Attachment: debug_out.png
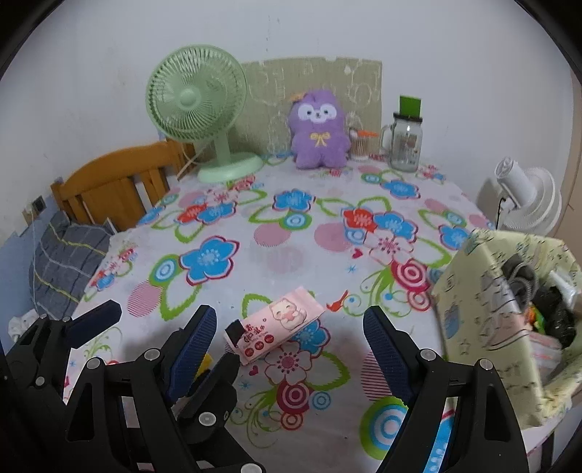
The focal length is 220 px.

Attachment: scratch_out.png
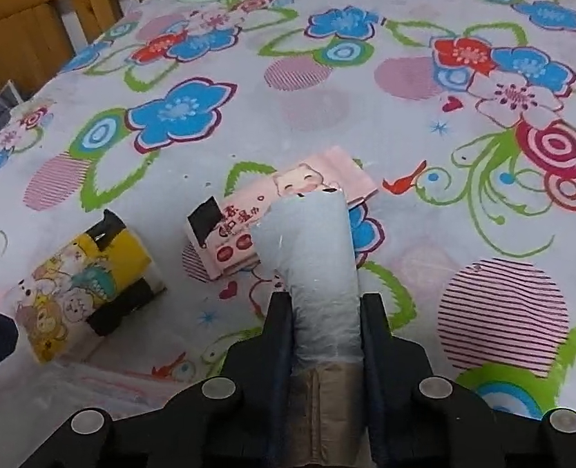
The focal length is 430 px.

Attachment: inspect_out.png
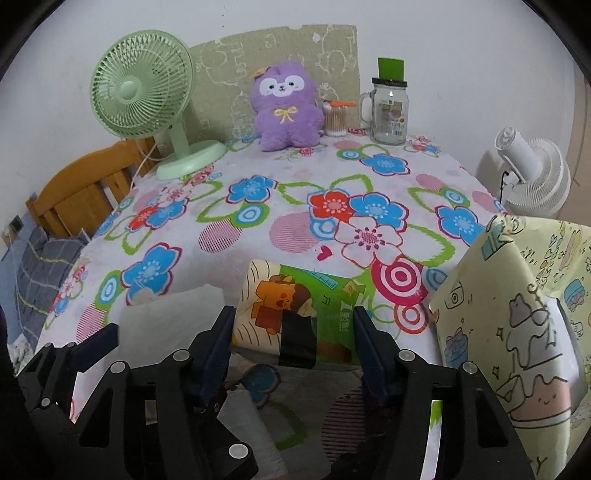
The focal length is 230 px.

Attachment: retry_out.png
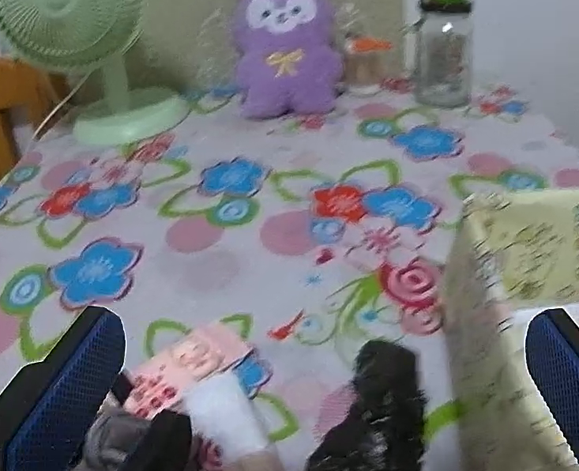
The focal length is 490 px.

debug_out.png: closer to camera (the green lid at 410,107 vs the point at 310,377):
point at 310,377
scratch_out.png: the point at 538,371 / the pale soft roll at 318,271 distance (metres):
0.102
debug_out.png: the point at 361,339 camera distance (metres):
0.187
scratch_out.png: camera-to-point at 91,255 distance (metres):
0.186
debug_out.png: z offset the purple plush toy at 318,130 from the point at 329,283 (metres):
0.209
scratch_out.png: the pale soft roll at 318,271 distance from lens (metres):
0.116
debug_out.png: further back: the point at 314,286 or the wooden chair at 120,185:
wooden chair at 120,185
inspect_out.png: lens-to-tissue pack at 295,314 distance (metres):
0.110
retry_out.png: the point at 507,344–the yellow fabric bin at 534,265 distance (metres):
0.117
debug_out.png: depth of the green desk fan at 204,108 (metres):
0.341
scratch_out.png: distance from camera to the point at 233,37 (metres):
0.373
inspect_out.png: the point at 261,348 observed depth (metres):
0.098
